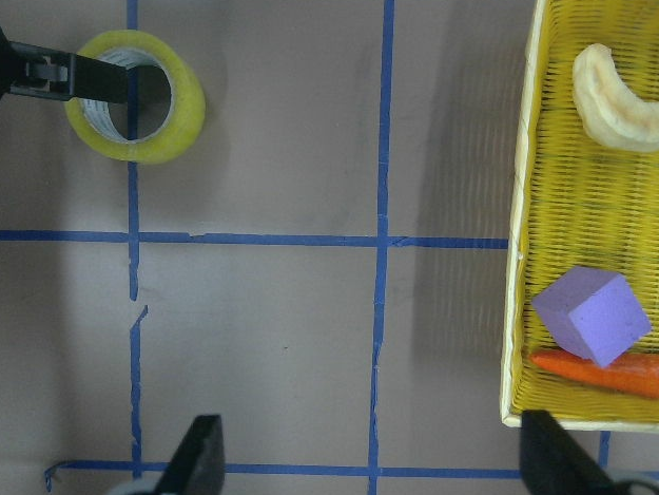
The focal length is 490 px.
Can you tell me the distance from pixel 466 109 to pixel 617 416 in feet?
1.012

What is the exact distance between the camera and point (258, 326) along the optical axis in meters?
0.491

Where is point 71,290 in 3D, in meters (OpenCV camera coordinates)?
(-0.258, 0.043, 0.490)

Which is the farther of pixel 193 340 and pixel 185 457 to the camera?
pixel 193 340

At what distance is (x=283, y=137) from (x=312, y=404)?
0.269 m

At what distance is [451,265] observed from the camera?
48.3cm

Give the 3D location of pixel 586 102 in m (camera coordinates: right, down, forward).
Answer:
(0.226, -0.127, 0.428)

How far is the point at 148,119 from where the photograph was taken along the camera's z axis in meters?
0.471

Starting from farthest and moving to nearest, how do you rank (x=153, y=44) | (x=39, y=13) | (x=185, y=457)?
(x=39, y=13) → (x=153, y=44) → (x=185, y=457)

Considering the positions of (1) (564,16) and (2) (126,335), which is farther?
(2) (126,335)

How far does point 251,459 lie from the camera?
0.506m

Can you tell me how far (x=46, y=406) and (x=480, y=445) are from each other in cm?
44.8

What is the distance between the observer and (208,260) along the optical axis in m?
0.485

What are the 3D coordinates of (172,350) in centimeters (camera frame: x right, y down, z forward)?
(-15.9, 10.4, 49.5)

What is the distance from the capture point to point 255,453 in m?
0.505

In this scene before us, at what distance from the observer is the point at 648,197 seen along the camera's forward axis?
1.540 feet

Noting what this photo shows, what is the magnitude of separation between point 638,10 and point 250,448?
555 mm

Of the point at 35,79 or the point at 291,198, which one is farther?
the point at 291,198

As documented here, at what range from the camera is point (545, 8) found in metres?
0.401

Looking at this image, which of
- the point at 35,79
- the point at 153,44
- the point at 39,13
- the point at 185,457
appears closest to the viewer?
the point at 185,457

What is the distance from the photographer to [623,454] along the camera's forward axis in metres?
0.503

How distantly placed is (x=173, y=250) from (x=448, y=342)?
0.289m

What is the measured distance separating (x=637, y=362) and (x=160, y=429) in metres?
0.470
